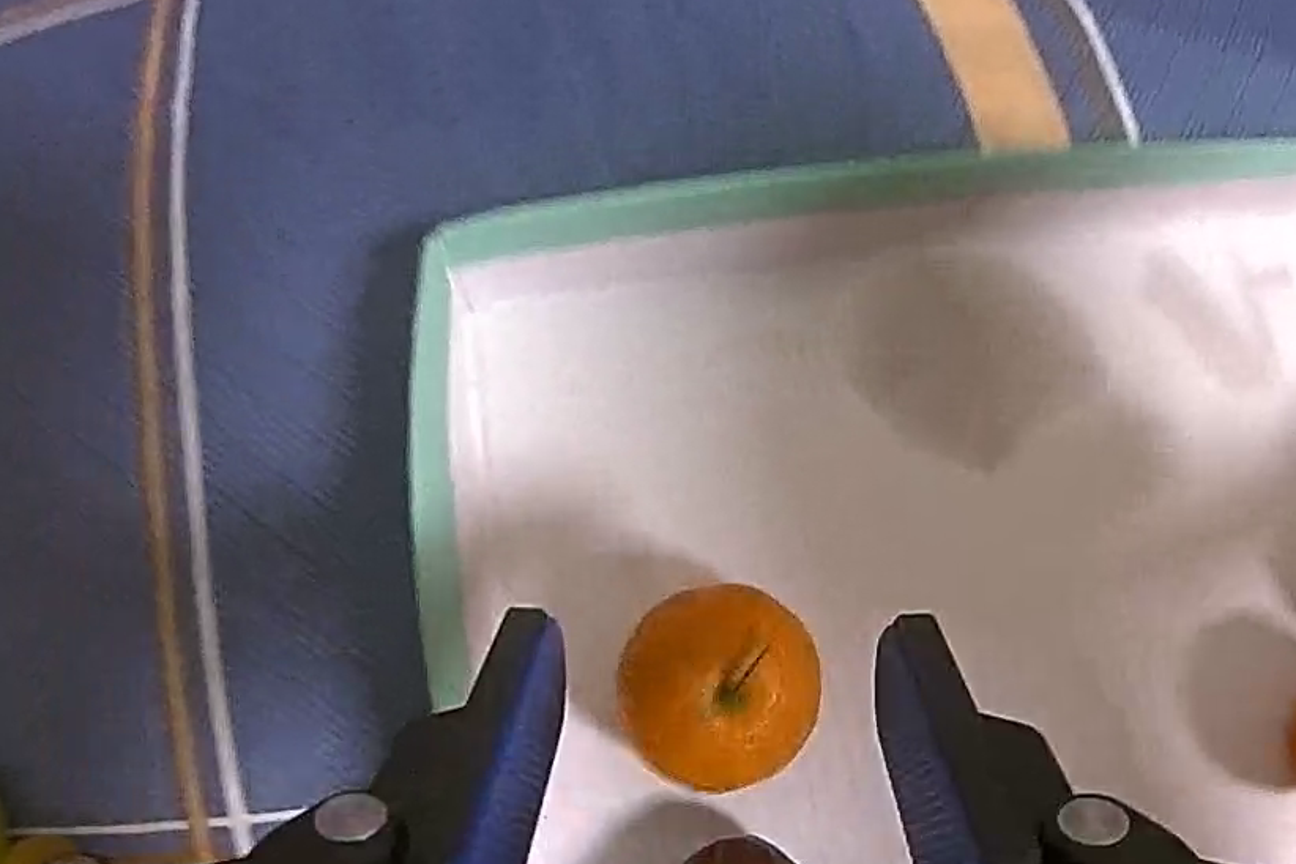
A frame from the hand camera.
The orange at (715, 683) is approximately 3.3 centimeters in width.
